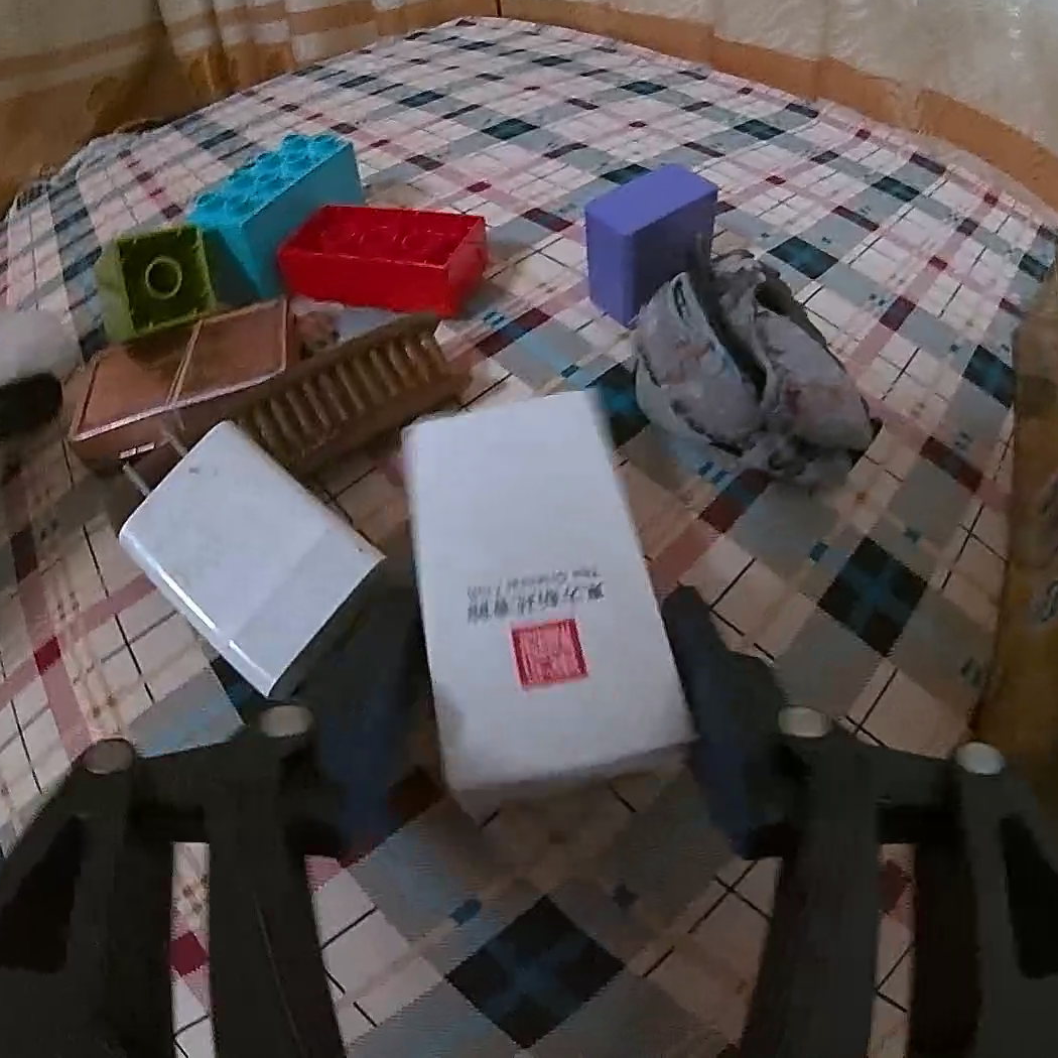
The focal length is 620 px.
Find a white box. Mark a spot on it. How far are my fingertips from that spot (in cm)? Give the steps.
Where the fingertips would meet: at (544, 614), depth ≈ 12.9 cm
White box: at (545, 637), depth ≈ 9.8 cm
Ahead = object depth - fingertip depth = 9.8 - 12.9 = -3.1 cm
Right of the fingertips ≈ 0.0 cm
Down from the fingertips ≈ -0.5 cm
Straight-line distance = √(ahead² + right² + down²) = √((-3.1)² + 0.0² + (-0.5)²) = 3.1 cm
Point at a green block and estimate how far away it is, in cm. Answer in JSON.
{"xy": [154, 282], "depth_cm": 16.1}
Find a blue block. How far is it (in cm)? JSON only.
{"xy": [249, 214], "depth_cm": 17.3}
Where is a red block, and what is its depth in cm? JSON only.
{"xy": [400, 259], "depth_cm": 18.7}
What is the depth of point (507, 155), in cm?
26.9
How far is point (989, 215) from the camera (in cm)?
24.7
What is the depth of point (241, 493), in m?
0.113
